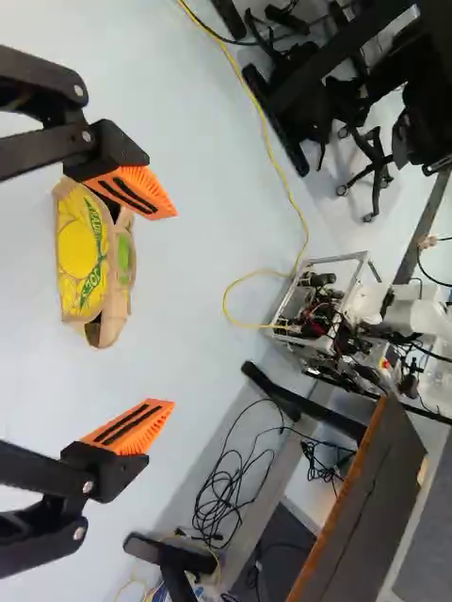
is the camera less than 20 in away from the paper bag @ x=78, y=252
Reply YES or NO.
NO

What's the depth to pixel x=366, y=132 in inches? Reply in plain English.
The depth is 66.3 in.

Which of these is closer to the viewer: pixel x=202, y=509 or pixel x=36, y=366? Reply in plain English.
Pixel x=36, y=366 is nearer.

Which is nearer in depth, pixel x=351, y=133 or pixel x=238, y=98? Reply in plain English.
That would be pixel x=238, y=98.

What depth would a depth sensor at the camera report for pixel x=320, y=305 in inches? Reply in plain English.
About 44.0 in.

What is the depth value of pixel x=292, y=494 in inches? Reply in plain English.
Roughly 45.8 in from the viewpoint.

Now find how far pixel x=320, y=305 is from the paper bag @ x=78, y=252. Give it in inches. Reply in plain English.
Estimated: 40.9 in.

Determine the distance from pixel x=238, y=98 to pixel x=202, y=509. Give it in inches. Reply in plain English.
It comes to 78.6 in.

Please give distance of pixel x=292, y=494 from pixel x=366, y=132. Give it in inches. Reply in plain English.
The distance is about 98.3 in.

